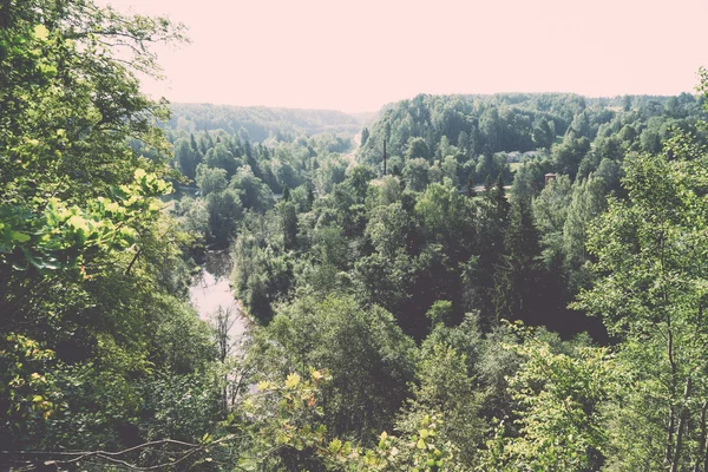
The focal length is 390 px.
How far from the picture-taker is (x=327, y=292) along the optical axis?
4044cm

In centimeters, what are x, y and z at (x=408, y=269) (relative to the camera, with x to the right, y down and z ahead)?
(629, 386, 4438)

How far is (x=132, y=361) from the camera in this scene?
9.59 meters

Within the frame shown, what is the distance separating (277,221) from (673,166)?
206 ft

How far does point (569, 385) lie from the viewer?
8898 millimetres

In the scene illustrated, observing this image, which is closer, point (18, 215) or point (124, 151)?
point (18, 215)

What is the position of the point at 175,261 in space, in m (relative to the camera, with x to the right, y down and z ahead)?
(-6.72, 0.95, 14.55)

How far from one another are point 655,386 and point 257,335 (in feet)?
64.8

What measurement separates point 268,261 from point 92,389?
48.9 m

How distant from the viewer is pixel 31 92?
432cm

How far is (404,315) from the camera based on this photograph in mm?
41812

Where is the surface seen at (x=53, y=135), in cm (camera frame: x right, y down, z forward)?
(-419, -141, 540)

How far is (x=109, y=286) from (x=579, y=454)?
10.8 metres

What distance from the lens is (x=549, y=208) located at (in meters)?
61.1

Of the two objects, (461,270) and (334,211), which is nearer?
(461,270)

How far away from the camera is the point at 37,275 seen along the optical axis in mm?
2654

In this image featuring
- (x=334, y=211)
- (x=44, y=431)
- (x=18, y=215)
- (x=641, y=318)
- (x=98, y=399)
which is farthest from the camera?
(x=334, y=211)

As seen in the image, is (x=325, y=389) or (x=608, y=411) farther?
(x=325, y=389)

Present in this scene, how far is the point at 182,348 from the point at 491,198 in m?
40.7

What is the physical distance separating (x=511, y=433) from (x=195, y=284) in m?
51.9

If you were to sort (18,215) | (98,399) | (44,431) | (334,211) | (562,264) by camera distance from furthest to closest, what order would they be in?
(334,211)
(562,264)
(98,399)
(44,431)
(18,215)

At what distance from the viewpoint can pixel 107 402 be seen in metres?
7.69

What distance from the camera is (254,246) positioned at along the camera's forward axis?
61.2 meters
